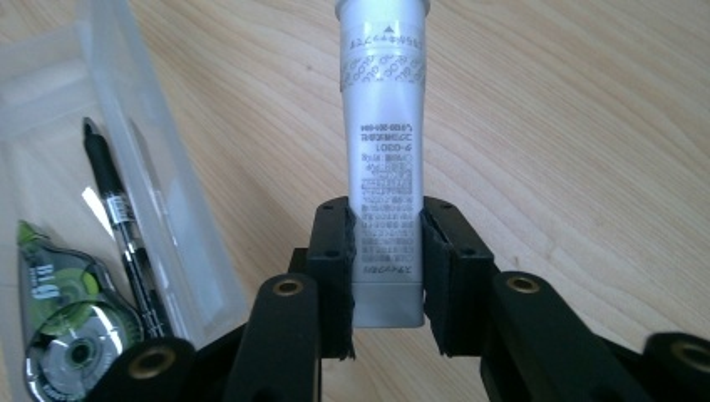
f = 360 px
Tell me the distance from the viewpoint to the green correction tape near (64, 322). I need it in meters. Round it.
0.17m, roughly.

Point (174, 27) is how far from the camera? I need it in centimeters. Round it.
The camera is 24cm from point (174, 27).

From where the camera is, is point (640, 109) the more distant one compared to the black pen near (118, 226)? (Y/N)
Y.

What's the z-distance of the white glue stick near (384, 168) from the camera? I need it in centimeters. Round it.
It's 9cm away.

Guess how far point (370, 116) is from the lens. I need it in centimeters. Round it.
Depth: 9cm.

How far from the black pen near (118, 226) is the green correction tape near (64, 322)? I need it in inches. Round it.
Best guess: 2in.

